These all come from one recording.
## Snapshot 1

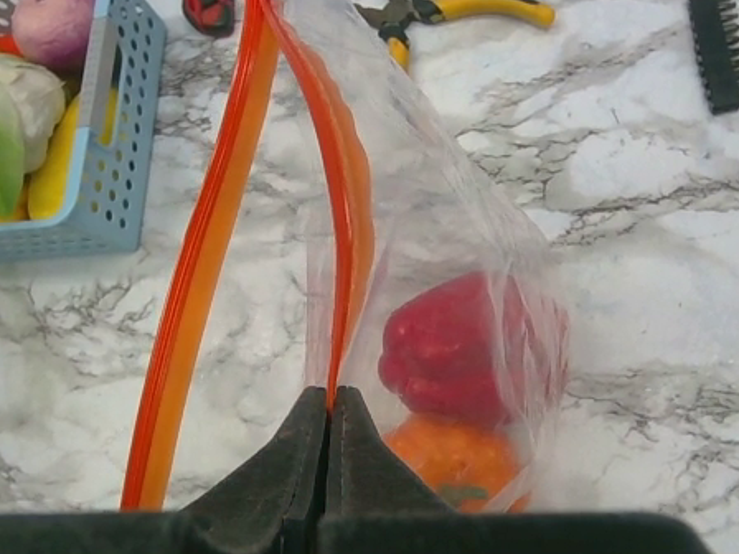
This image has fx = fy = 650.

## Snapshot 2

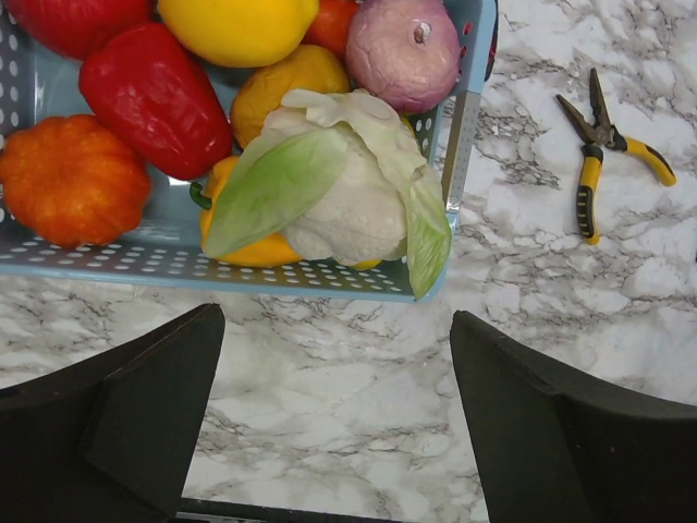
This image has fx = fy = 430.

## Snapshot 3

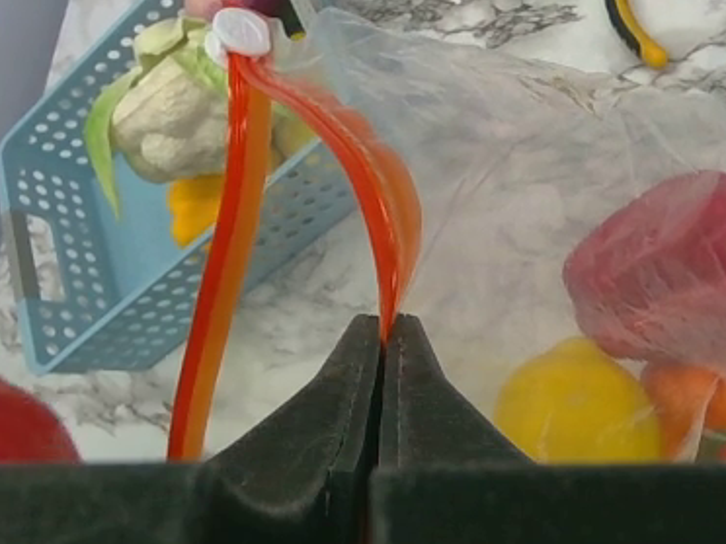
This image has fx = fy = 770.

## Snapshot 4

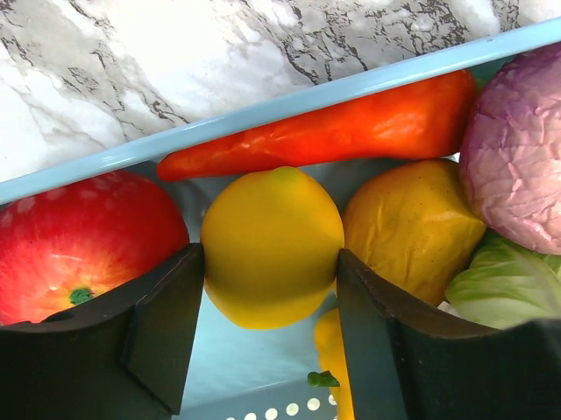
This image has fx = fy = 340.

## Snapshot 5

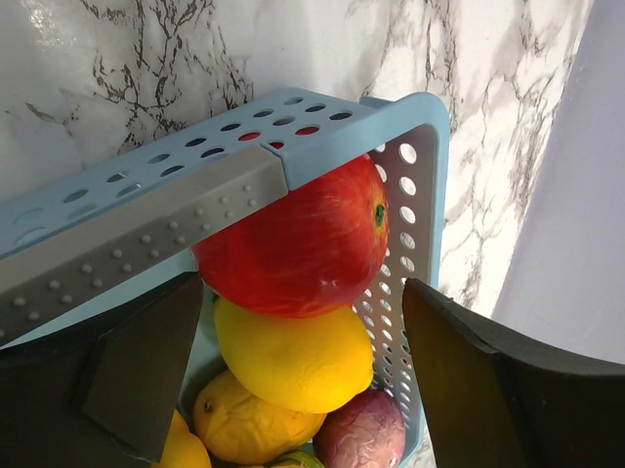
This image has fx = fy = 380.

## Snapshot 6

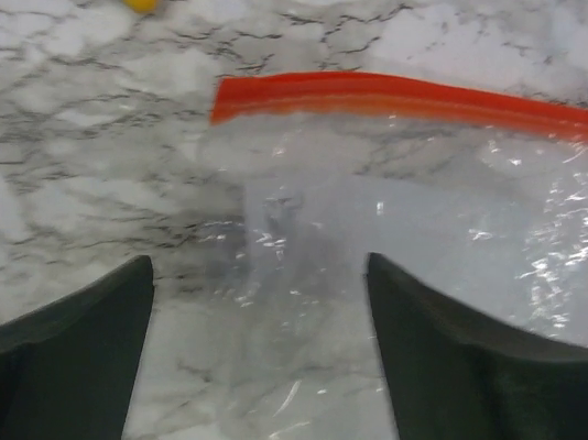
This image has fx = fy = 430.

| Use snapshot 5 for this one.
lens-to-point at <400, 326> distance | 20.6 cm. |
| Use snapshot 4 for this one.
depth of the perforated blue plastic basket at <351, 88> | 8.9 cm. |
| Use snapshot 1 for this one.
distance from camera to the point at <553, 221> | 38.5 cm. |
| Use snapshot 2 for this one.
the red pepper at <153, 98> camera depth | 23.9 cm. |
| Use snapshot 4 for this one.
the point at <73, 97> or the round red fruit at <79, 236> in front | The round red fruit at <79, 236>. |
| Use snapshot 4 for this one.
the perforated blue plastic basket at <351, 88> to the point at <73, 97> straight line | 14.2 cm. |
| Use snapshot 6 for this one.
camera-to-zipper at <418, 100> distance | 16.9 cm. |
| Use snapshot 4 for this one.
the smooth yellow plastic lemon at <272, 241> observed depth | 12.8 cm. |
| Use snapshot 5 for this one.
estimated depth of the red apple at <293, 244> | 12.5 cm. |
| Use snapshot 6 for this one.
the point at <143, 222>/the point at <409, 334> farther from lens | The point at <143, 222>. |
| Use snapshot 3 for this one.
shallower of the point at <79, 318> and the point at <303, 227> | The point at <303, 227>. |
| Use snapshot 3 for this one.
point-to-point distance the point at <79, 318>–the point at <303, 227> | 19.8 cm. |
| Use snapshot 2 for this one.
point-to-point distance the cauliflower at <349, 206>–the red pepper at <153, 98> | 13.3 cm. |
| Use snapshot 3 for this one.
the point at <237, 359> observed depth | 53.5 cm. |
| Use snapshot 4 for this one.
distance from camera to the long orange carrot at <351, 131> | 14.1 cm. |
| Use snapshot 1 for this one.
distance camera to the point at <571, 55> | 41.1 cm. |
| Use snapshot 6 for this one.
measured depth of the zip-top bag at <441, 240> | 18.9 cm. |
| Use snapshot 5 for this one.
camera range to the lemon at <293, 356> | 17.3 cm. |
